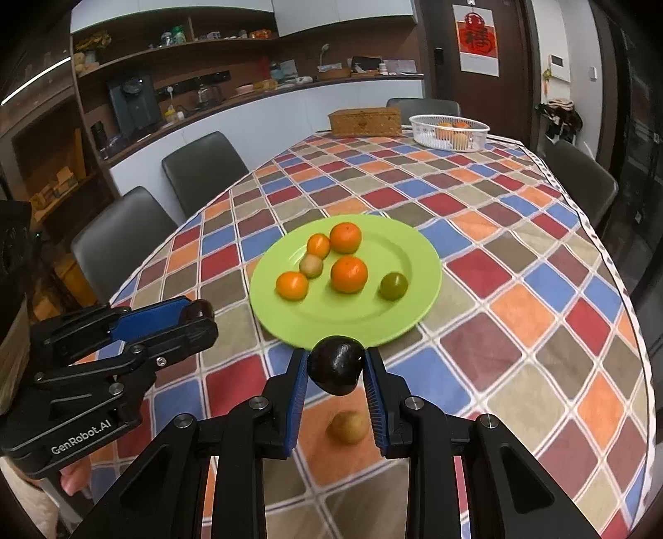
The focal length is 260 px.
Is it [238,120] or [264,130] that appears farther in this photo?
[264,130]

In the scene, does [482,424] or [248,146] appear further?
[248,146]

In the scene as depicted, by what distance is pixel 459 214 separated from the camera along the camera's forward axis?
0.370 meters

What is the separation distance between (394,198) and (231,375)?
37.7cm

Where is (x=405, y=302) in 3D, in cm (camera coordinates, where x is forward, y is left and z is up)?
(24.7, -6.9, -1.6)

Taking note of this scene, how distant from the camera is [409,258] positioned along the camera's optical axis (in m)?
0.293

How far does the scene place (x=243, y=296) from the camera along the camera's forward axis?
309 millimetres

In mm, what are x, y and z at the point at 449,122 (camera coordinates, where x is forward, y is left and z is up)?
(711, -407, 585)

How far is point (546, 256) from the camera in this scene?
27.7 centimetres

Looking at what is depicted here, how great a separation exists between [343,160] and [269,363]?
568mm

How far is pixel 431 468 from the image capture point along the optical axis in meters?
0.048

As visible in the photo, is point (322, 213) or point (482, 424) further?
point (322, 213)

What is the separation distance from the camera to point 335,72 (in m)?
1.454

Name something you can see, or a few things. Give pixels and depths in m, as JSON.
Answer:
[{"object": "green fruit", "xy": [394, 285], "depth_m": 0.251}, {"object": "yellow-green fruit", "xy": [347, 426], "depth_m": 0.167}, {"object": "wicker box", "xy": [366, 122], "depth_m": 0.753}, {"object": "green plate", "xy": [419, 265], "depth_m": 0.278}, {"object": "white basket", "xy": [450, 131], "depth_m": 0.561}]

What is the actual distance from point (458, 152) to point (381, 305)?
0.609 meters

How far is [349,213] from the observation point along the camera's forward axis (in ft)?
1.350

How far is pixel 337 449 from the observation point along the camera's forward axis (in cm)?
17.1

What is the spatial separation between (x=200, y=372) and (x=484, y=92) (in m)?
2.488
